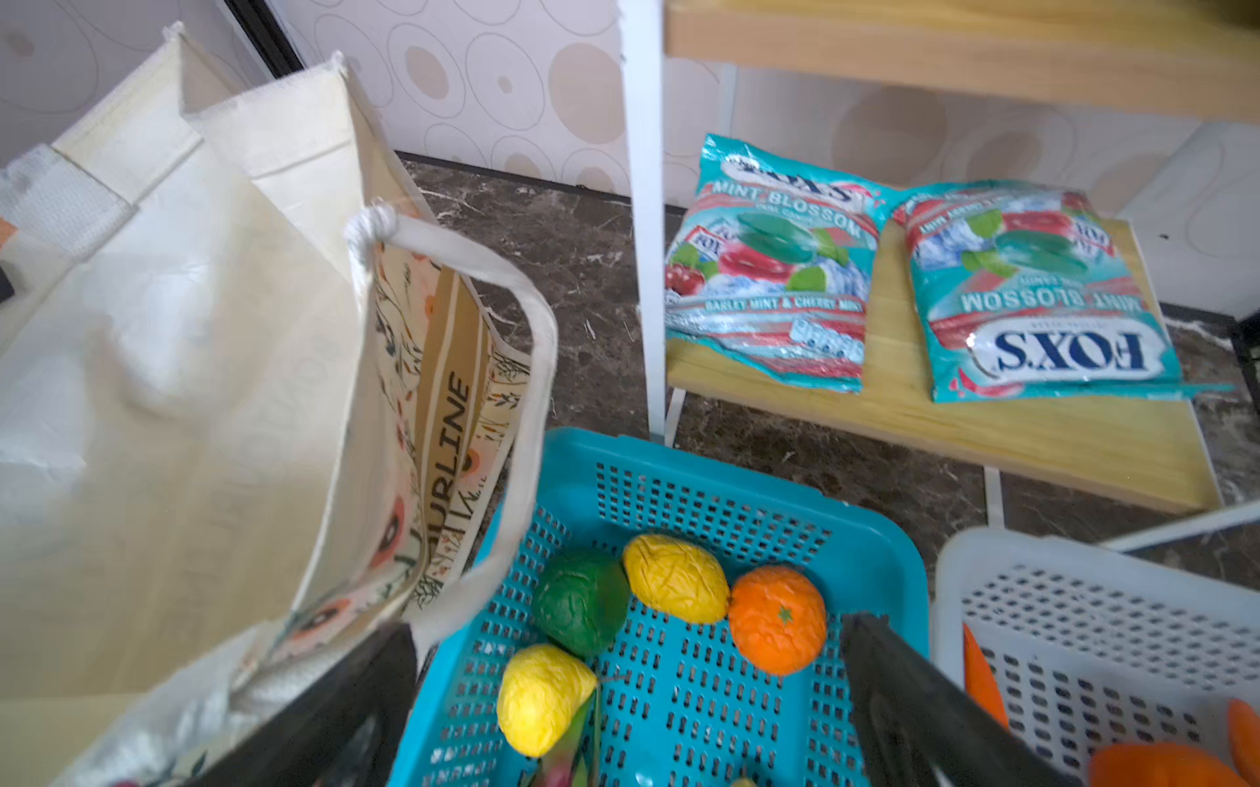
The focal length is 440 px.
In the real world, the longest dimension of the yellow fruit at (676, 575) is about 8 centimeters.
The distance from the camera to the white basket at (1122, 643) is 29 centimeters.
